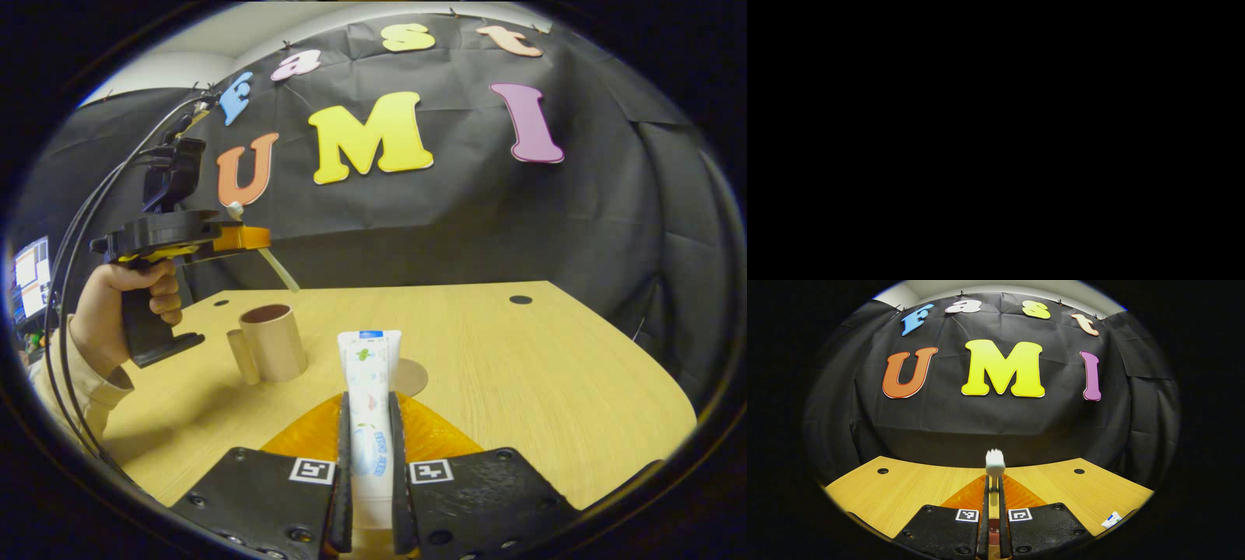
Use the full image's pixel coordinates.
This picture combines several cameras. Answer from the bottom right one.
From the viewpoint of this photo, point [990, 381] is 45.7 cm away.
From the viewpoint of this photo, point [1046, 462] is 53.5 cm away.
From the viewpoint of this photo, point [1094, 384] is 48.4 cm away.
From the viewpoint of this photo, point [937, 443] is 45.0 cm away.
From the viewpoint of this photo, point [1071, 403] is 50.6 cm away.
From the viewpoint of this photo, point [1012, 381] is 46.7 cm away.
